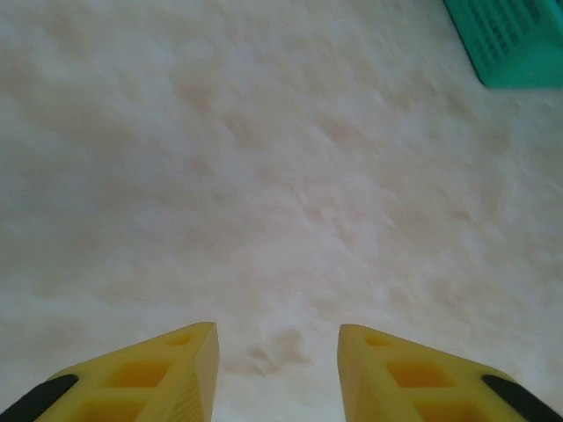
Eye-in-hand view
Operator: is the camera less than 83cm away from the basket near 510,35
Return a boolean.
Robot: true
